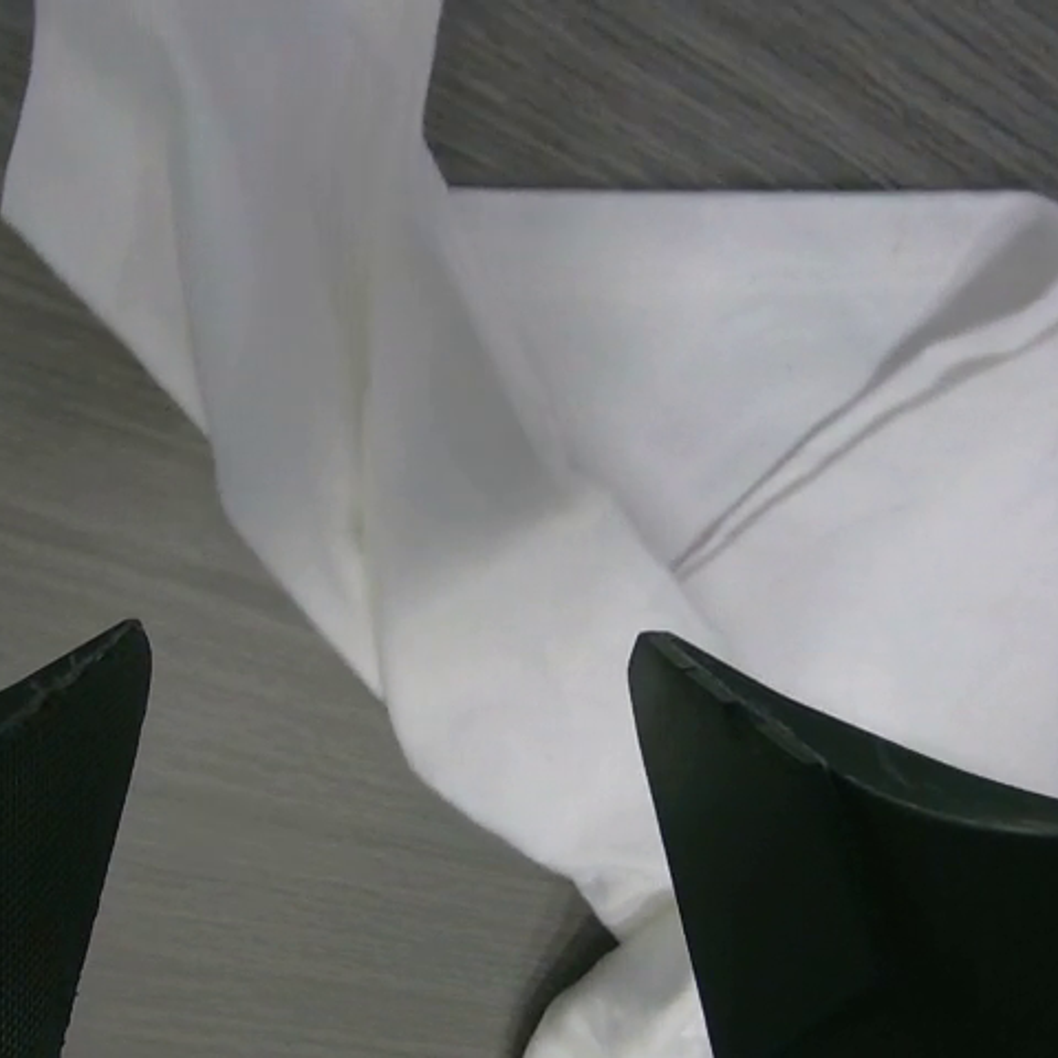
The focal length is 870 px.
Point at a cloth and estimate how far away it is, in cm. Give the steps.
Pixel: (525, 428)
Edge pixels: (283, 583), (901, 194)
Size in pixels = sqrt((901 - 283)^2 + (583 - 194)^2) = 730 px
Real size: about 16.5 cm
Distance = focal length * real size / size in pixels = 870 * 16.5 / 730 = 19.7 cm
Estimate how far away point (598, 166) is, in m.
0.177
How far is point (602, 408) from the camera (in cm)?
20.1
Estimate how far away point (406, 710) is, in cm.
21.3
